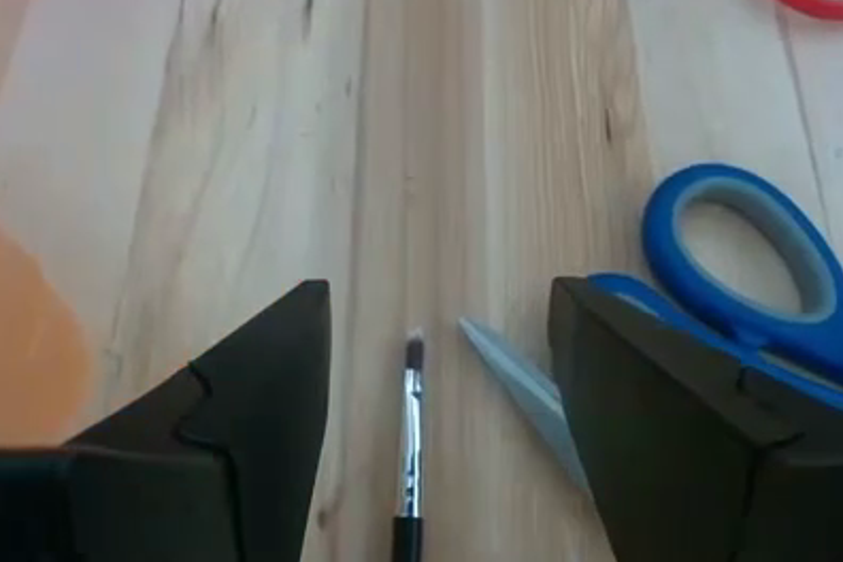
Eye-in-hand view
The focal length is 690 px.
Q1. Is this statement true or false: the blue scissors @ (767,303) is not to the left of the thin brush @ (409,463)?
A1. True

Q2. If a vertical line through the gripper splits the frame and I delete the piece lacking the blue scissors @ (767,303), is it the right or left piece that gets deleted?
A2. Left

